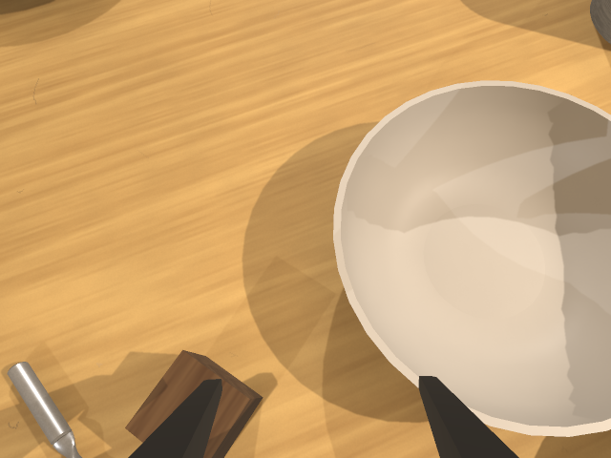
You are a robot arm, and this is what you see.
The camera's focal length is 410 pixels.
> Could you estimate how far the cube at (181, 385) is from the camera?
Depth: 0.157 m.
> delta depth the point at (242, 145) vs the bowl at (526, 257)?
My estimate is 0.037 m.
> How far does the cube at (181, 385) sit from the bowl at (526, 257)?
Approximately 0.167 m.
